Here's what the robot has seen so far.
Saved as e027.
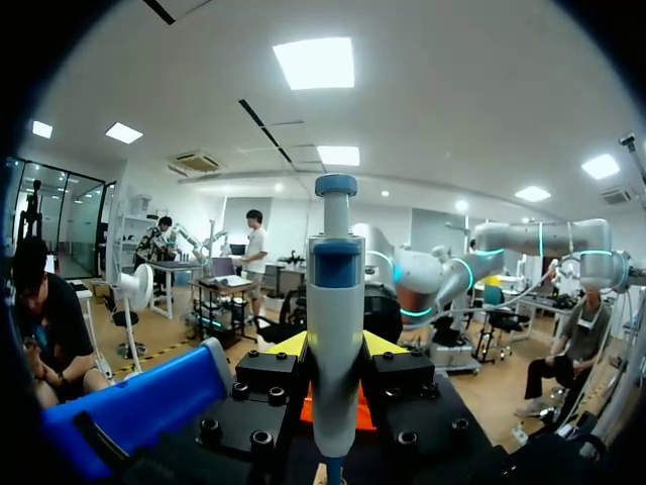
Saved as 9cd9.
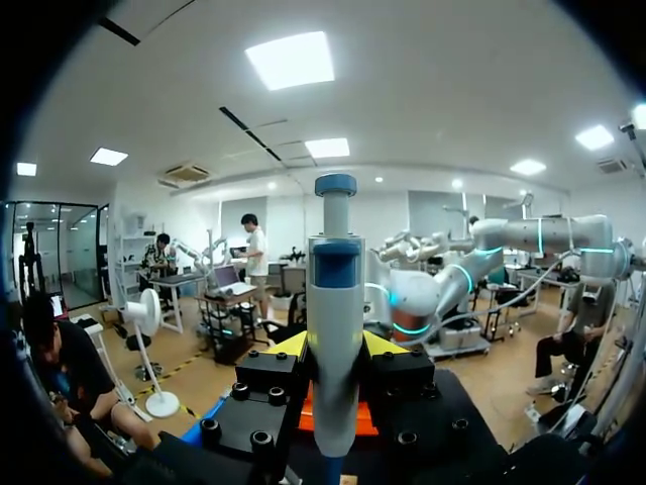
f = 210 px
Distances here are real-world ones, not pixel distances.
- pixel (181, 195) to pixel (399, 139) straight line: 4.83 m
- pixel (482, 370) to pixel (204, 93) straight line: 3.70 m
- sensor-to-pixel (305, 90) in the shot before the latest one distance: 1.58 m
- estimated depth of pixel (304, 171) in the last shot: 3.75 m
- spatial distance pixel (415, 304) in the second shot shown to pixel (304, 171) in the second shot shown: 3.82 m
